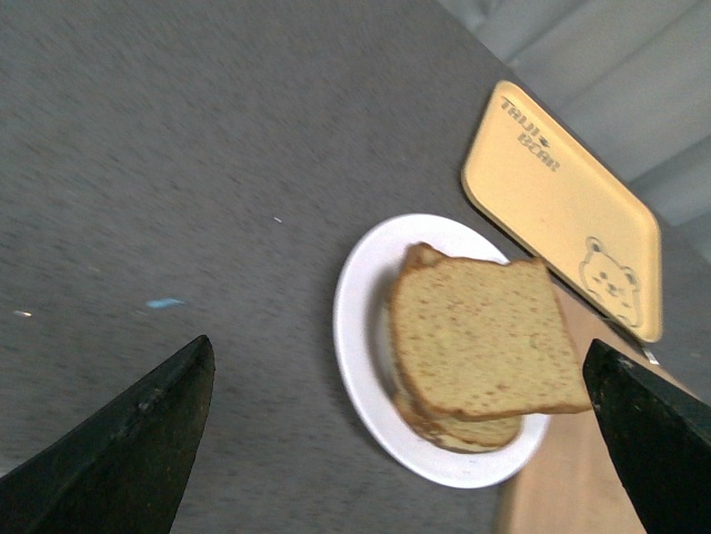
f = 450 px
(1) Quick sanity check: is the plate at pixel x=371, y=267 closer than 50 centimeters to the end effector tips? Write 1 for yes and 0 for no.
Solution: 1
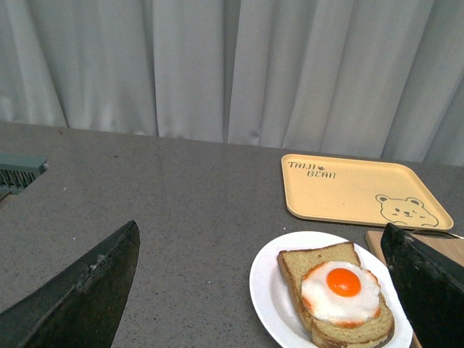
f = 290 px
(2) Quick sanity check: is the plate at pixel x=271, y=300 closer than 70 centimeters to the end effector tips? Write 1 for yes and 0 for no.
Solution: 1
